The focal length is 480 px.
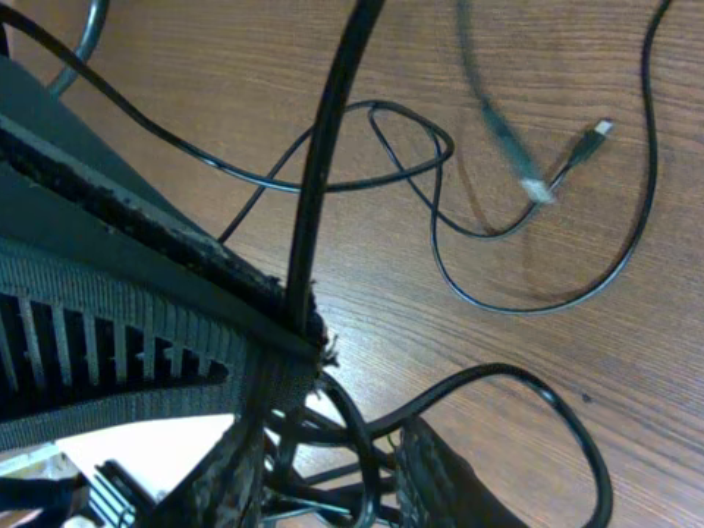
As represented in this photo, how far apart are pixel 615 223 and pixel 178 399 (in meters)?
0.257

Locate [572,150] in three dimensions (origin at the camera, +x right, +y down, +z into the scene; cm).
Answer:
(12.6, -6.5, 27.5)

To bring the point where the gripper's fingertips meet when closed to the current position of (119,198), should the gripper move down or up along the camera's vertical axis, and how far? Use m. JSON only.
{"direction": "up", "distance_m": 0.046}

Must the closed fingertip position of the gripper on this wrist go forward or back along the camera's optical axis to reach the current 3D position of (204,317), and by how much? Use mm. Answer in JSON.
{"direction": "back", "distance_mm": 19}

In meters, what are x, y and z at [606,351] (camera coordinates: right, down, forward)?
(0.144, 0.049, 0.273)

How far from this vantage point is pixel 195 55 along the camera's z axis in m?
0.454

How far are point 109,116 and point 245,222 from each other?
261 mm

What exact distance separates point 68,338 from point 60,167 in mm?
33

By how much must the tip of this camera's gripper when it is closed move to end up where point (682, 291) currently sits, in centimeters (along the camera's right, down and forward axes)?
(17.5, -2.0, 15.6)

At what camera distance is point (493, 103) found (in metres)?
0.299

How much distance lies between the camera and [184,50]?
1.522 ft

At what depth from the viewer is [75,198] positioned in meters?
0.078

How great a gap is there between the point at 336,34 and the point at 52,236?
13.42 inches

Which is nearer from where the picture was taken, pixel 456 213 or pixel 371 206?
pixel 456 213

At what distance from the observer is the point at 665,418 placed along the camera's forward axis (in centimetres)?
25.9

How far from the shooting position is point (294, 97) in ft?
1.276

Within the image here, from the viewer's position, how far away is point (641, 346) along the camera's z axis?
0.263 metres

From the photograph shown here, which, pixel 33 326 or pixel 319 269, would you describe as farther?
pixel 319 269

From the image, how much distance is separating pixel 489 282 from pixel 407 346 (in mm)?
78

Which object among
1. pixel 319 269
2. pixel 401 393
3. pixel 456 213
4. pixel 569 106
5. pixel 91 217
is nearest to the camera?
pixel 91 217

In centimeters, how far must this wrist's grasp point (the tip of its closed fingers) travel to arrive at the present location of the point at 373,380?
27.6

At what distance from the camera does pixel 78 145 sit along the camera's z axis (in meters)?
0.084

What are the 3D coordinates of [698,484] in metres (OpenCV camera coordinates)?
(0.181, 0.115, 0.253)

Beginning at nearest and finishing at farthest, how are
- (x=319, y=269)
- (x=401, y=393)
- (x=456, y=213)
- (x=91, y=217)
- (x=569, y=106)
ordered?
(x=91, y=217) < (x=569, y=106) < (x=456, y=213) < (x=401, y=393) < (x=319, y=269)

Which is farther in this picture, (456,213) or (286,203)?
(286,203)

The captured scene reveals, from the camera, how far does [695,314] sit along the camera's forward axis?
9.79 inches

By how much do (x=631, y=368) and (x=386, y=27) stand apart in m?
0.270
